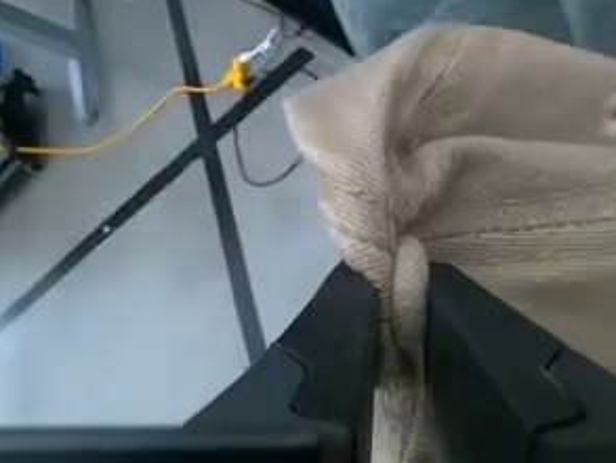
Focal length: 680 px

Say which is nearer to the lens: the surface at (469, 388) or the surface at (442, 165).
surface at (469, 388)
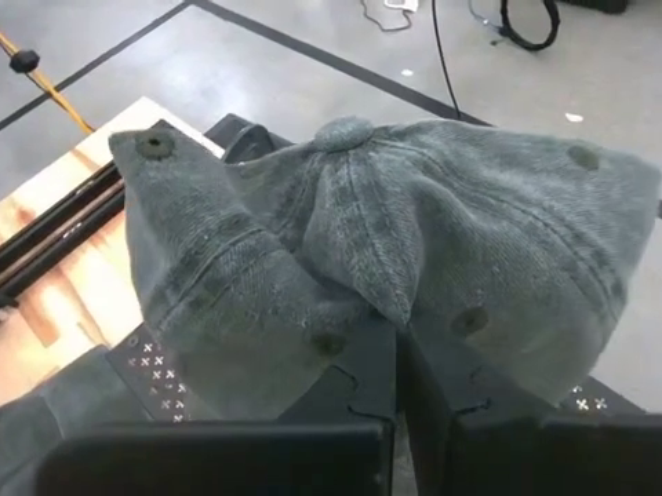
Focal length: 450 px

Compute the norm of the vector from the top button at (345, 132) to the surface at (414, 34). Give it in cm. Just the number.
225.1
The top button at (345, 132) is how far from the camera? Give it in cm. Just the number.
13.0
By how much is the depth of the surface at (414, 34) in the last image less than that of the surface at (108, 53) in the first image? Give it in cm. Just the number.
50.9
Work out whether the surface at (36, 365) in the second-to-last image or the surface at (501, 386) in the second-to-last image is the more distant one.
surface at (36, 365) in the second-to-last image
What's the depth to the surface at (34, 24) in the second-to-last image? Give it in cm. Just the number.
261.6
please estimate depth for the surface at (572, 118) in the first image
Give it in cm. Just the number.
12.8
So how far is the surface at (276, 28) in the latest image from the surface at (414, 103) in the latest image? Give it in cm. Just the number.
96.7
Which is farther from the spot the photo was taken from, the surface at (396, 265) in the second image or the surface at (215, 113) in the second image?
surface at (215, 113) in the second image
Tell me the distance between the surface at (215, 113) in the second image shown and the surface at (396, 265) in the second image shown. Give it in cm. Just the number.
212.7
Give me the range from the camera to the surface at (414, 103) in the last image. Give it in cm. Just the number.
187.0
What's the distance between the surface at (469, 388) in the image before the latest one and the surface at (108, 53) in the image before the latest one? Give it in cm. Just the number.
275.7
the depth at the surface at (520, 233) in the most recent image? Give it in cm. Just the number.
11.6
